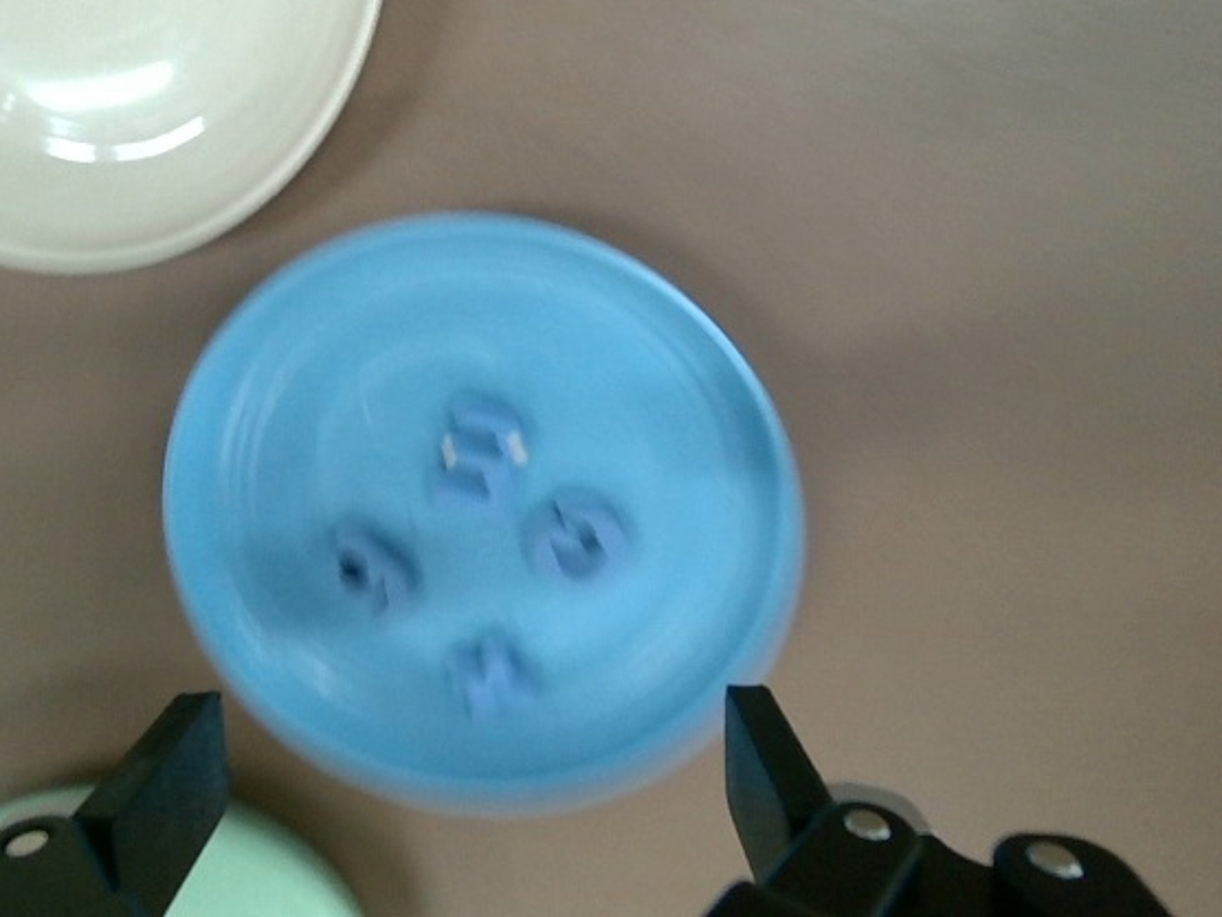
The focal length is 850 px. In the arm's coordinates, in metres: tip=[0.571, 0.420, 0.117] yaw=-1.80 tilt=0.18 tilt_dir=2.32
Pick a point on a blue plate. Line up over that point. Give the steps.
Blue plate: pixel (484, 511)
Where the gripper would land: (531, 475)
Offset right in the picture: about -0.016 m
Offset up in the picture: about -0.013 m
Picture right, in the arm's axes = (cos(yaw), sin(yaw)) = (cos(-1.80), sin(-1.80)) = (-0.227, -0.974)
Picture up, in the arm's axes = (-sin(yaw), cos(yaw)) = (0.974, -0.227)
Move = offset right * picture right + offset up * picture up = -0.016 * (-0.227, -0.974) + (-0.013) * (0.974, -0.227) = (-0.009, 0.019) m
New position = tip + move = (0.571, 0.420) + (-0.009, 0.019) = (0.562, 0.439) m
Distance to move = sqrt((-0.009)^2 + 0.019^2) = 0.021 m
Lined up before moving (within 0.02 m)? 0.021 >= 0.02, so no
